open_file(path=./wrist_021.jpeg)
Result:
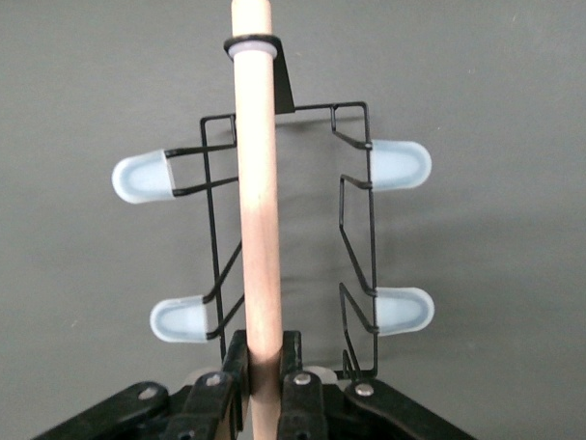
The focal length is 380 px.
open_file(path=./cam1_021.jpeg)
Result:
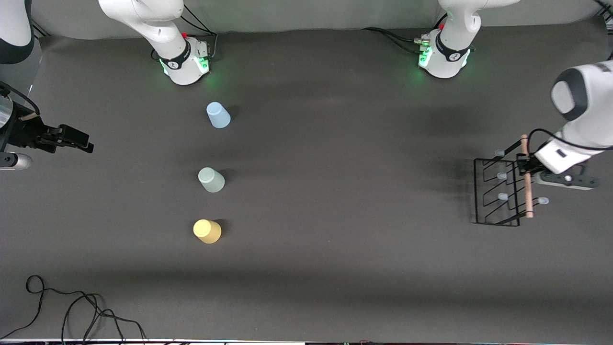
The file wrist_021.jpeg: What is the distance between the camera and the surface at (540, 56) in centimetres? ~32.1 centimeters
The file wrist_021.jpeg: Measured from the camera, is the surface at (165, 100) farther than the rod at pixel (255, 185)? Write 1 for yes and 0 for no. 1
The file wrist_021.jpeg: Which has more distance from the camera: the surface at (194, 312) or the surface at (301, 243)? the surface at (301, 243)
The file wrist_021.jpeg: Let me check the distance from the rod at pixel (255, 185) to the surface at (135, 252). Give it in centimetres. ~27.2 centimeters
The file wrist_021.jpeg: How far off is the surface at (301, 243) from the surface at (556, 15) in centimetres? ~28.9 centimeters
